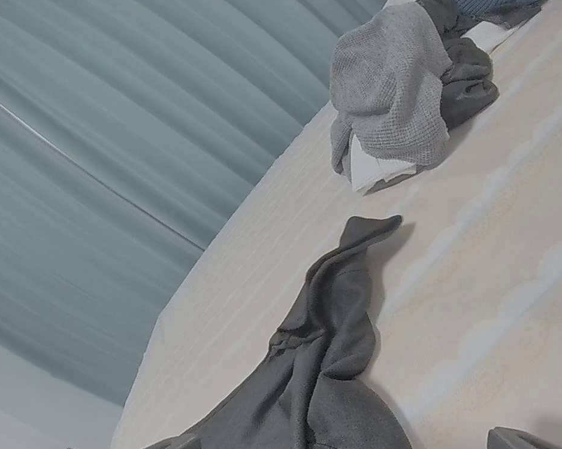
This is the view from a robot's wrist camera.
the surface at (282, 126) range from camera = 1.44 meters
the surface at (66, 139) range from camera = 1.41 meters
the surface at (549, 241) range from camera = 0.12 meters
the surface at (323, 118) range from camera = 0.93 meters
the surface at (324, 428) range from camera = 0.13 meters
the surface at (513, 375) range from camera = 0.10 meters
